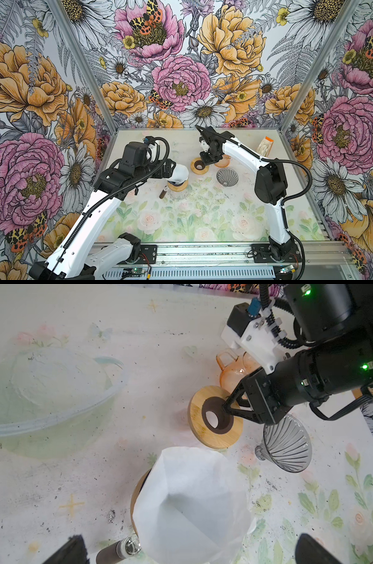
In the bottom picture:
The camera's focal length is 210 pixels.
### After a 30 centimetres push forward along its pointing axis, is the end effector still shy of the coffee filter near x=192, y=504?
no

